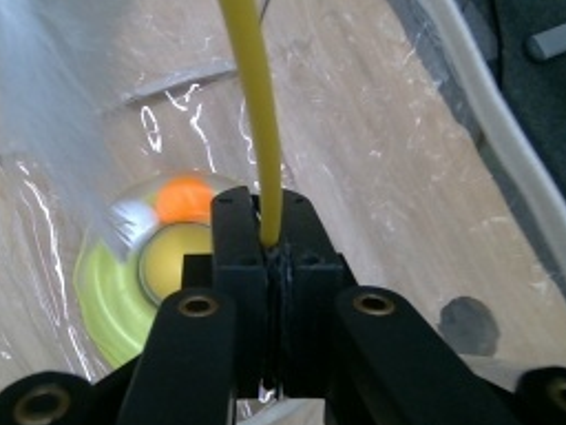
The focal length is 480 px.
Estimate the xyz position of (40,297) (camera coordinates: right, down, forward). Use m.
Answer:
(-0.160, 0.057, 0.303)

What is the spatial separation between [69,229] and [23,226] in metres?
0.031

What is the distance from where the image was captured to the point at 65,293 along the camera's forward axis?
0.308 metres

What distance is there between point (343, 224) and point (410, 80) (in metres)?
0.136

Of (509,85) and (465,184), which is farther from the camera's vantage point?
(509,85)

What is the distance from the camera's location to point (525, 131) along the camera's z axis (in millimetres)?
1241

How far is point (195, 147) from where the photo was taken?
1.144ft

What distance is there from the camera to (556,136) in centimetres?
126.0

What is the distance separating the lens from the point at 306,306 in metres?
0.084

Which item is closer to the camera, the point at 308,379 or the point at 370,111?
the point at 308,379

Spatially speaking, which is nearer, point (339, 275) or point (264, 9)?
point (339, 275)

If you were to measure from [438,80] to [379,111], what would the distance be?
0.207 feet

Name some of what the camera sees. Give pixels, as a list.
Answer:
- thin yellow wand (239,60)

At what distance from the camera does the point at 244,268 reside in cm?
8.2

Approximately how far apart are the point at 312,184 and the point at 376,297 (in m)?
0.292

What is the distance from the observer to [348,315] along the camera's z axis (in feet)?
0.239

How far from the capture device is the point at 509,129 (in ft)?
0.524

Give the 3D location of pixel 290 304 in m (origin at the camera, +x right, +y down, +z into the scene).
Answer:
(0.001, 0.016, 0.083)
